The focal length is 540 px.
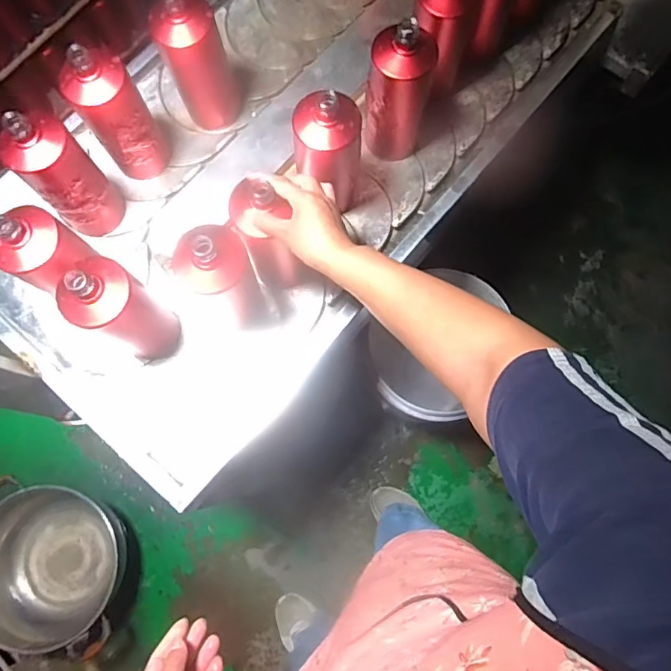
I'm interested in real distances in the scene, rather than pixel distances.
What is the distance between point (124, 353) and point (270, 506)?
68.8cm

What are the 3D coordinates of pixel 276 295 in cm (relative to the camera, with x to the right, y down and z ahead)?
(-8.3, -5.6, 75.0)

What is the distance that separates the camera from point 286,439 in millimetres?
1319

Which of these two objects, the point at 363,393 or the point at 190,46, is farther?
the point at 363,393

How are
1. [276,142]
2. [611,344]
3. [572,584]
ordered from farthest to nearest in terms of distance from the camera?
[611,344] > [276,142] > [572,584]

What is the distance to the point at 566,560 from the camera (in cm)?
25.3

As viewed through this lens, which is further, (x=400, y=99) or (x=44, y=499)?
(x=44, y=499)

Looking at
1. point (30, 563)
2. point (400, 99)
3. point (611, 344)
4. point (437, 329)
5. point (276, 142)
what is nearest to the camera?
point (437, 329)

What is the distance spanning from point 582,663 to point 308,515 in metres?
1.142

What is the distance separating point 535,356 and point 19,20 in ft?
4.859

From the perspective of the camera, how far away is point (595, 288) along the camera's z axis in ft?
4.824

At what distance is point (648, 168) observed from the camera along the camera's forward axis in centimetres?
155.4

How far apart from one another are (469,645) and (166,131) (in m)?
0.788

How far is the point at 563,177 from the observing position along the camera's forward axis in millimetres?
1465

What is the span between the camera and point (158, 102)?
0.847 metres

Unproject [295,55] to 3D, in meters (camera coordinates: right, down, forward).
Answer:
(-0.064, -0.445, 0.852)

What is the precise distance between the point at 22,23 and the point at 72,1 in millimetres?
148

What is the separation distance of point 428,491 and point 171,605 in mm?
684

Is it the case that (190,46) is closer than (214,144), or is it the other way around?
(190,46)

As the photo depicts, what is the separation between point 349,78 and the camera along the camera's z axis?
83.5cm

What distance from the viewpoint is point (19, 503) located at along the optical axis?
1.252 m

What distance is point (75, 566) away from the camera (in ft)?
4.173

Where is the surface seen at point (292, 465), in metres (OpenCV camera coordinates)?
(-0.106, 0.321, 1.320)
